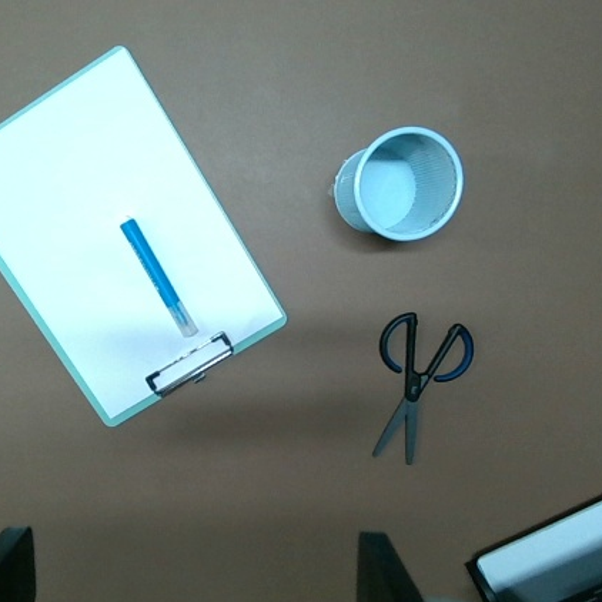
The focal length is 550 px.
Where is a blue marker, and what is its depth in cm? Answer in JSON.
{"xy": [130, 228], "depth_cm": 53.1}
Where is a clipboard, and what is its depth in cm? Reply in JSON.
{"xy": [93, 157], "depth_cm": 53.2}
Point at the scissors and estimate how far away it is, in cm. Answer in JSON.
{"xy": [415, 381], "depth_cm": 57.8}
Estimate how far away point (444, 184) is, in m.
0.47
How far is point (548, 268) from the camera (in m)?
0.56
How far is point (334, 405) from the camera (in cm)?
58.4
